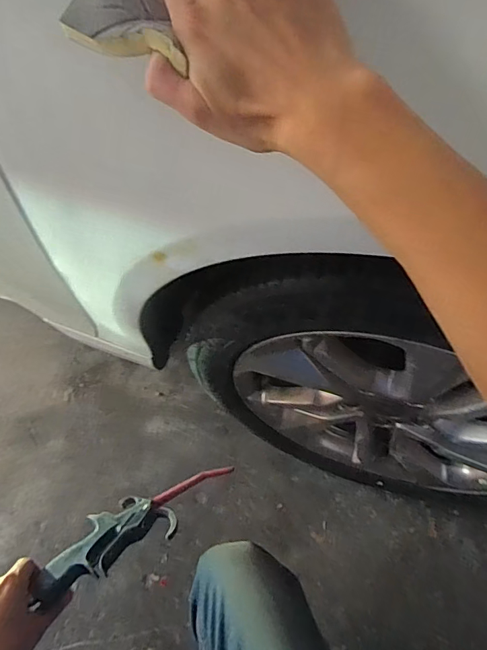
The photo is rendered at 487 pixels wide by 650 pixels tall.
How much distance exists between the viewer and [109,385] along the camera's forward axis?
1038 mm

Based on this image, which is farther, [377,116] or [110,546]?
[110,546]

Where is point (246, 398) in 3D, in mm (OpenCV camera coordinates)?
(5, 123, 753)

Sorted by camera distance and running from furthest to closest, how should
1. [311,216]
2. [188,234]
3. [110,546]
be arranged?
[110,546] → [188,234] → [311,216]

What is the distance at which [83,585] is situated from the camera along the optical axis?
2.720 ft

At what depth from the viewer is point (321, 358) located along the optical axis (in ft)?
1.856

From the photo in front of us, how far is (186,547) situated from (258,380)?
15.25 inches

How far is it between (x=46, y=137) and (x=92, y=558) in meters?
0.432

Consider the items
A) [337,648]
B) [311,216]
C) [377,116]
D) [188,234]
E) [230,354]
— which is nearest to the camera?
[377,116]

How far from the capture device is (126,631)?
792 millimetres

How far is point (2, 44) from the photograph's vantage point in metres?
0.360

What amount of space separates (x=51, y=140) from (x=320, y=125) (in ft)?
0.977

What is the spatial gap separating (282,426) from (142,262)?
1.491 feet

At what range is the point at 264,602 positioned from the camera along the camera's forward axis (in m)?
0.589

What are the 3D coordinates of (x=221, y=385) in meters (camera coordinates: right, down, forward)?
(-0.036, 0.101, 0.739)

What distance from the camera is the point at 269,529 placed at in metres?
0.878

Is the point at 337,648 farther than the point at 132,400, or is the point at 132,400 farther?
the point at 132,400

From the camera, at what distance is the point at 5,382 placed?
1.050 metres

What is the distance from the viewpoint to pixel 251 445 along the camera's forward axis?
0.946 meters

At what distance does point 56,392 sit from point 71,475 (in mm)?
203

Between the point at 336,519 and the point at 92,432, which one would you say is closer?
the point at 336,519

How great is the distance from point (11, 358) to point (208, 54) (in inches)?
40.46

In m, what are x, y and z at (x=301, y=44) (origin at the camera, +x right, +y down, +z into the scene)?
(0.030, -0.144, 0.228)
